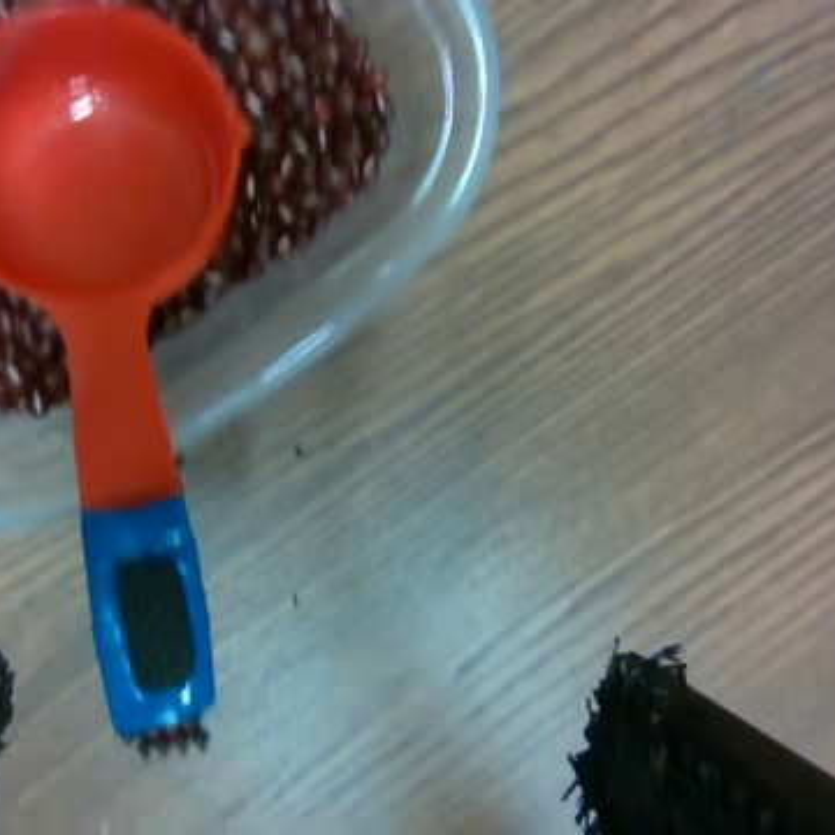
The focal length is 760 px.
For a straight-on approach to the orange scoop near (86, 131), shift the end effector 5 centimeters left and 6 centimeters up.
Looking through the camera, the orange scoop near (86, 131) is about 18 centimeters away.
